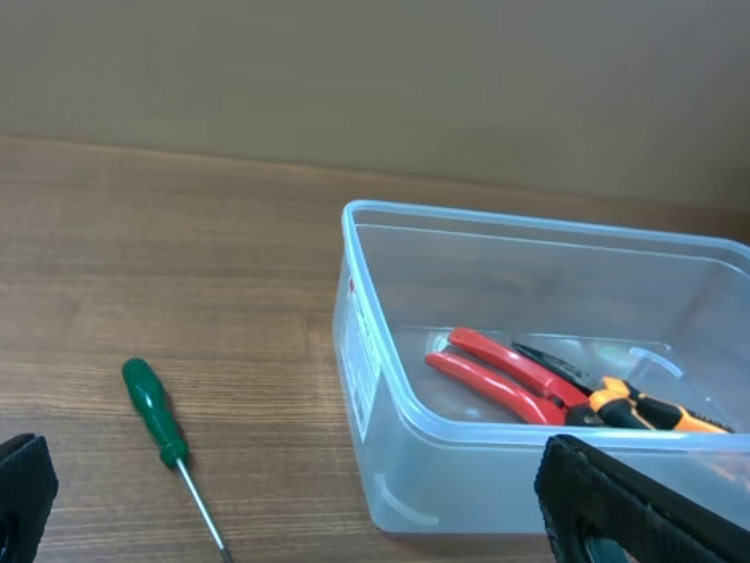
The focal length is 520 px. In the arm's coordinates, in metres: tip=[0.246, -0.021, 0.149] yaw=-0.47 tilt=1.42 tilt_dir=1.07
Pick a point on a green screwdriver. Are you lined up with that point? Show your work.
Green screwdriver: pixel (148, 395)
Spot straight below the gripper: below the picture
Offset right in the picture ≈ -0.062 m
Offset up in the picture ≈ 0.138 m
Picture right, in the arm's axes = (cos(yaw), sin(yaw)) = (cos(-0.47), sin(-0.47)) = (0.892, -0.453)
Picture up, in the arm's axes = (-sin(yaw), cos(yaw)) = (0.453, 0.892)
Move = offset right × picture right + offset up × picture up = -0.062 × (0.892, -0.453) + 0.138 × (0.453, 0.892) = (0.007, 0.151) m
Target = tip + move = (0.246, -0.021) + (0.007, 0.151) = (0.253, 0.130) m
Length of the move = √(0.007² + 0.151²) = 0.151 m
Lined up (within 0.02 m)? 0.151 ≥ 0.02, so no
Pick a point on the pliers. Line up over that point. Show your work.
Pliers: pixel (544, 398)
Spot straight below the gripper: below the picture
Offset right in the picture ≈ 0.181 m
Offset up in the picture ≈ 0.168 m
Picture right, in the arm's axes = (cos(yaw), sin(yaw)) = (cos(-0.47), sin(-0.47)) = (0.892, -0.453)
Picture up, in the arm's axes = (-sin(yaw), cos(yaw)) = (0.453, 0.892)
Move = offset right × picture right + offset up × picture up = 0.181 × (0.892, -0.453) + 0.168 × (0.453, 0.892) = (0.238, 0.068) m
Target = tip + move = (0.246, -0.021) + (0.238, 0.068) = (0.484, 0.047) m
Length of the move = √(0.238² + 0.068²) = 0.248 m
Lined up already (within 0.02 m)? 0.248 ≥ 0.02, so no
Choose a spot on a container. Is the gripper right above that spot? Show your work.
Container: pixel (668, 309)
Spot straight below the gripper: below the picture
Offset right in the picture ≈ 0.315 m
Offset up in the picture ≈ 0.261 m
Picture right, in the arm's axes = (cos(yaw), sin(yaw)) = (cos(-0.47), sin(-0.47)) = (0.892, -0.453)
Picture up, in the arm's axes = (-sin(yaw), cos(yaw)) = (0.453, 0.892)
Move = offset right × picture right + offset up × picture up = 0.315 × (0.892, -0.453) + 0.261 × (0.453, 0.892) = (0.399, 0.090) m
Target = tip + move = (0.246, -0.021) + (0.399, 0.090) = (0.645, 0.069) m
Length of the move = √(0.399² + 0.090²) = 0.409 m
Lined up (within 0.02 m)? 0.409 ≥ 0.02, so no
